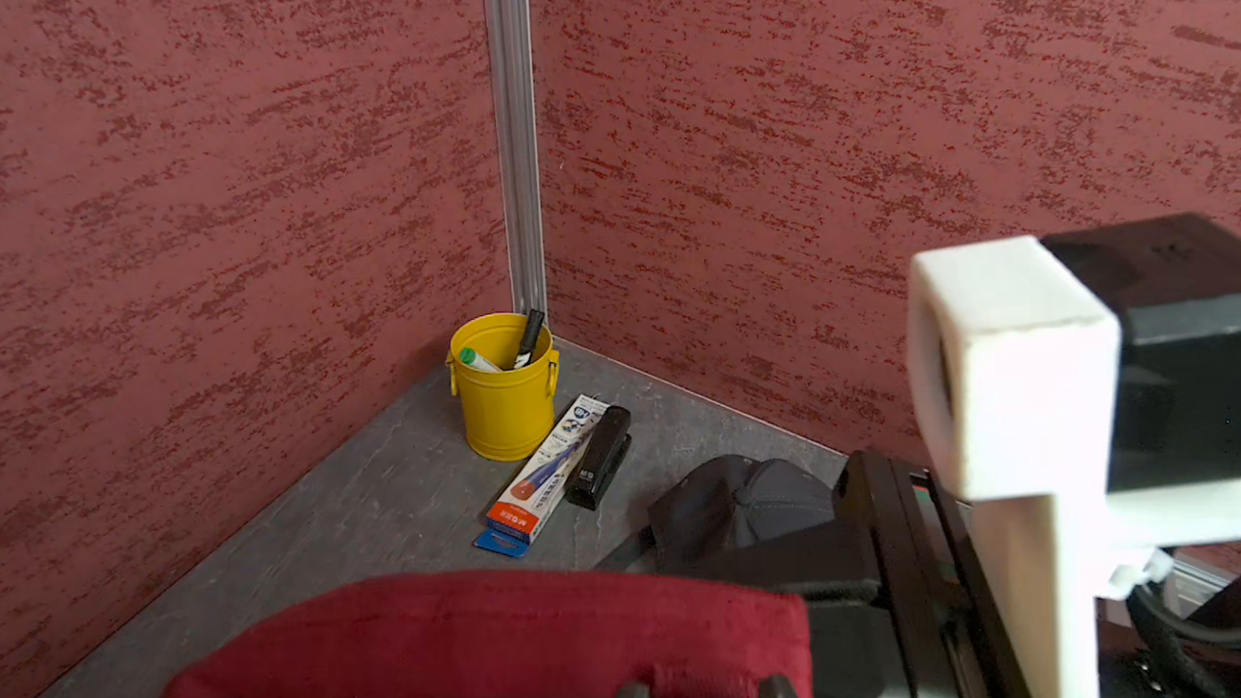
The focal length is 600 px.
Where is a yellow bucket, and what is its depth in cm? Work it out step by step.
Location: (505, 403)
Endpoints: (451, 387), (556, 387)
Apparent span = 556 - 451 = 105 px
Real span ≈ 10.0 cm
Depth = focal length · real span / apparent span = 600 · 10.0 / 105 = 57.1 cm
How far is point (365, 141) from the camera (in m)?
0.538
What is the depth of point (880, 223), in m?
0.601
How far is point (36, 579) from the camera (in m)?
0.410
